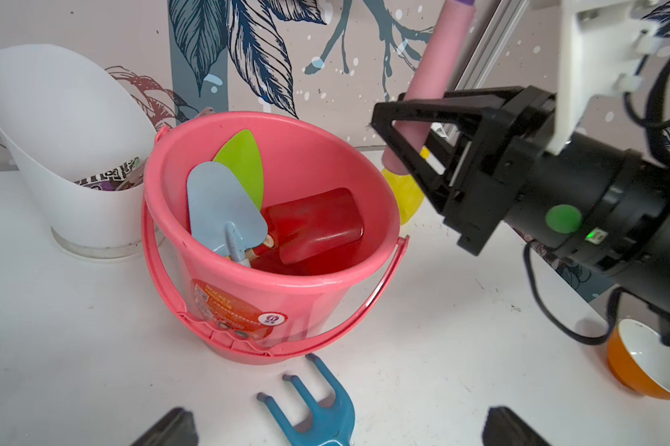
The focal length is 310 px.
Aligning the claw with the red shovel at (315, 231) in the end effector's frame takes 2.7 cm to the left and 5.0 cm down.
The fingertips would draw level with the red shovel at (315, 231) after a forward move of 23.4 cm.
